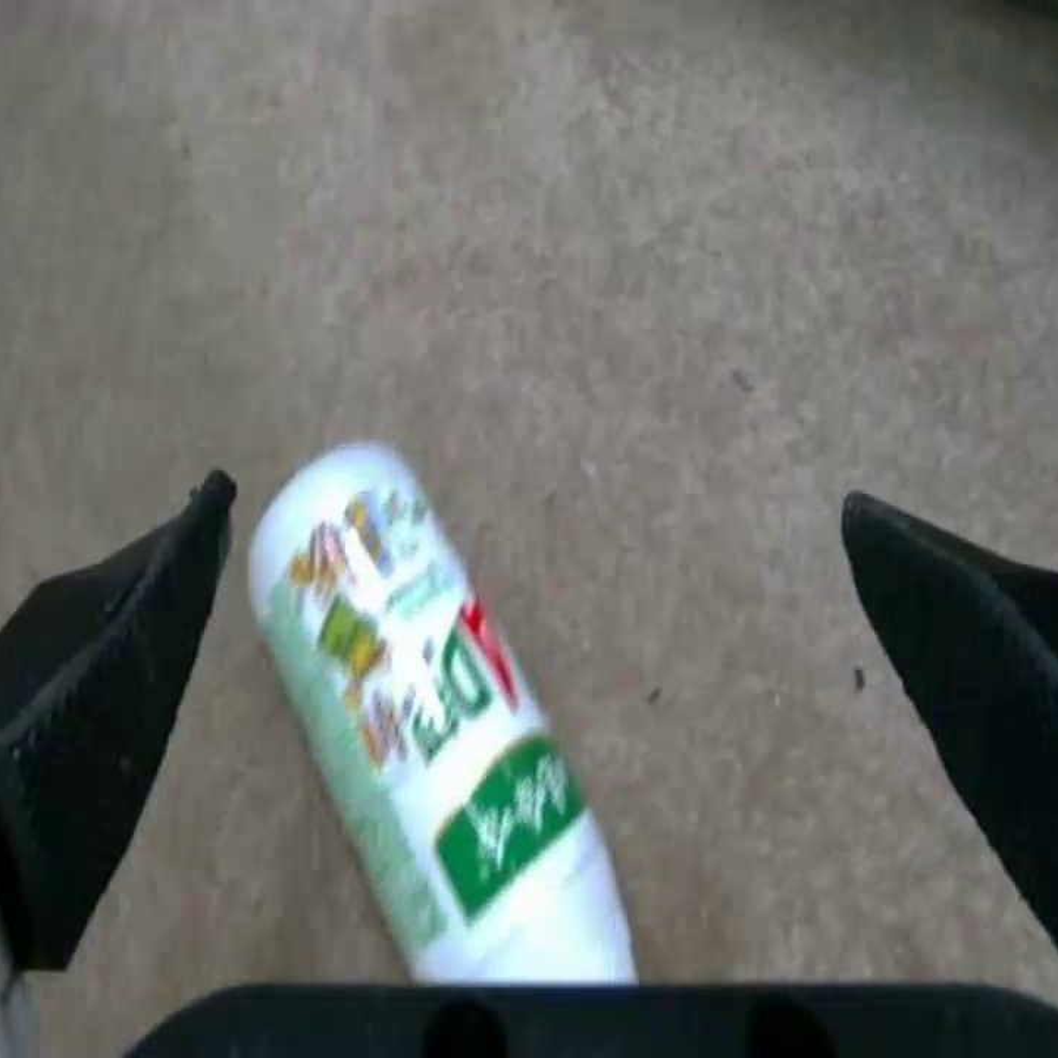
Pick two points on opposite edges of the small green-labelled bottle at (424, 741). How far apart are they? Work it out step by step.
Real size ≈ 5.1 cm
Edges: (327, 784), (533, 694)
Size in pixels = sqrt((533 - 327)^2 + (784 - 694)^2) = 225 px
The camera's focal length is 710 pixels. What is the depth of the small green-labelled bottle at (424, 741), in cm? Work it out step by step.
Distance = focal length * real size / size in pixels = 710 * 5.1 / 225 = 16.1 cm
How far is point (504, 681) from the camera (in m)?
0.165
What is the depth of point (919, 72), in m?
0.362
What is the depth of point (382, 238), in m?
0.262
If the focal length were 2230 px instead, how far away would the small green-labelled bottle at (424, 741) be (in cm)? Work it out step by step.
Distance = focal length * real size / size in pixels = 2230 * 5.1 / 225 = 50.5 cm
